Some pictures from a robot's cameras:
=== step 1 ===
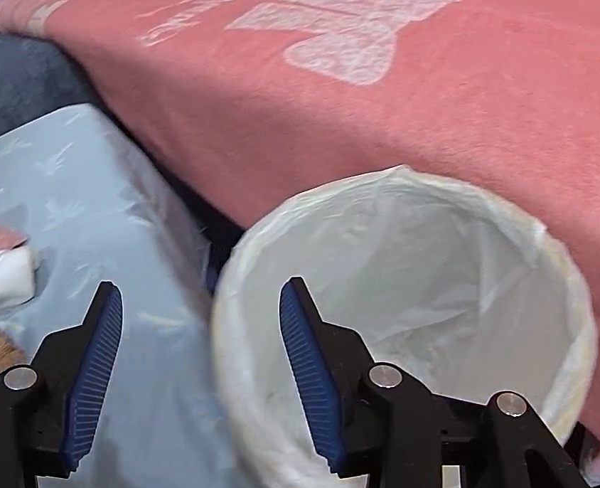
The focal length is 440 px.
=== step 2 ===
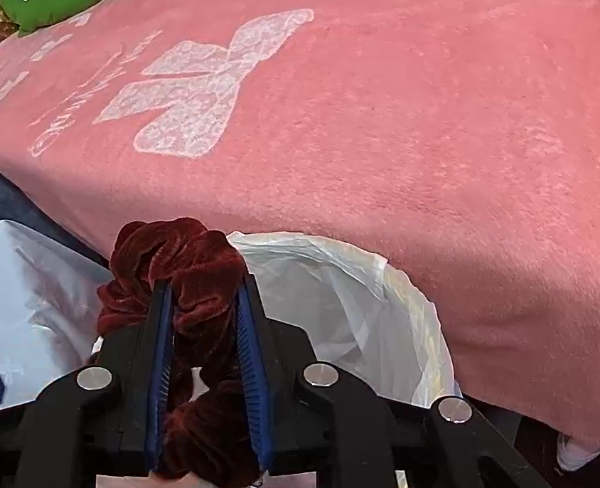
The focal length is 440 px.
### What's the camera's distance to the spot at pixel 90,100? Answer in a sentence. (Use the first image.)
Seen from the camera, the spot at pixel 90,100 lies at a depth of 74 centimeters.

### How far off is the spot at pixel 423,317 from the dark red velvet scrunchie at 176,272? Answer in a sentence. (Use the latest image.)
As the crow flies, the dark red velvet scrunchie at 176,272 to the spot at pixel 423,317 is 18 centimeters.

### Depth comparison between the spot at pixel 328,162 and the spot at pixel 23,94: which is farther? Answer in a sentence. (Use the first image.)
Between the spot at pixel 23,94 and the spot at pixel 328,162, the one that lies farther from the camera is the spot at pixel 23,94.

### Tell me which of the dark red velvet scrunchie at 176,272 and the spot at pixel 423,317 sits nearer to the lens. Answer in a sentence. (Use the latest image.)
From the camera's viewpoint, the closer of the dark red velvet scrunchie at 176,272 and the spot at pixel 423,317 is the dark red velvet scrunchie at 176,272.

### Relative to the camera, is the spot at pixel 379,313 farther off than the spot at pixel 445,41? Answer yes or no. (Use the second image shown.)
no

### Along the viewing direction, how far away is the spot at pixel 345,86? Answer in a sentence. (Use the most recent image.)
The depth of the spot at pixel 345,86 is 39 centimeters.

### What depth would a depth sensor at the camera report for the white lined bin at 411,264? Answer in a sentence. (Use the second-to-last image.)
Measured from the camera, the white lined bin at 411,264 is 39 centimeters away.

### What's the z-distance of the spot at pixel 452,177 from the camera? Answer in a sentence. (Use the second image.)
The spot at pixel 452,177 sits 29 centimeters from the camera.

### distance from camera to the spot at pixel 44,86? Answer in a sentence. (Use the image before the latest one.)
From the lens, the spot at pixel 44,86 is about 65 centimeters away.

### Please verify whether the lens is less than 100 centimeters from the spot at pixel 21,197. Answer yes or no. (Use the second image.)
yes

